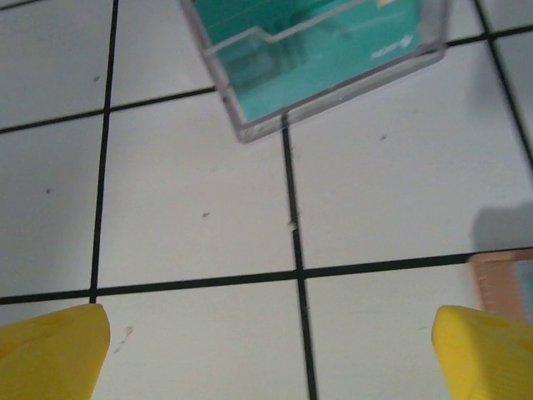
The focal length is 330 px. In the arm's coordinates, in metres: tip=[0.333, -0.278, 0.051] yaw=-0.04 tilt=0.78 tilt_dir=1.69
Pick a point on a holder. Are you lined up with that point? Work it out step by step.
Holder: at (504, 279)
Going straight down, the gripper lands at: (286, 316)
Error right in the image ≈ 0.083 m
Error up in the image ≈ 0.013 m
Image right, in the arm's axes = (cos(yaw), sin(yaw)) = (cos(-0.04), sin(-0.04)) = (0.999, -0.040)
Image up, in the arm's axes = (-sin(yaw), cos(yaw)) = (0.040, 0.999)
Move = error right × image right + error up × image up = 0.083 × (0.999, -0.040) + 0.013 × (0.040, 0.999) = (0.083, 0.010) m
New position = tip + move = (0.333, -0.278) + (0.083, 0.010) = (0.416, -0.268) m
Distance to move = √(0.083² + 0.010²) = 0.084 m
Lined up (within 0.02 m)? 0.084 ≥ 0.02, so no
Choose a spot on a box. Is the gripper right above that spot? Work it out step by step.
Box: at (316, 58)
Going straight down, the gripper lands at: (286, 316)
Error right in the image ≈ 0.018 m
Error up in the image ≈ 0.106 m
Image right, in the arm's axes = (cos(yaw), sin(yaw)) = (cos(-0.04), sin(-0.04)) = (0.999, -0.040)
Image up, in the arm's axes = (-sin(yaw), cos(yaw)) = (0.040, 0.999)
Move = error right × image right + error up × image up = 0.018 × (0.999, -0.040) + 0.106 × (0.040, 0.999) = (0.022, 0.105) m
New position = tip + move = (0.333, -0.278) + (0.022, 0.105) = (0.355, -0.173) m
Distance to move = √(0.022² + 0.105²) = 0.107 m
Lined up (within 0.02 m)? 0.107 ≥ 0.02, so no
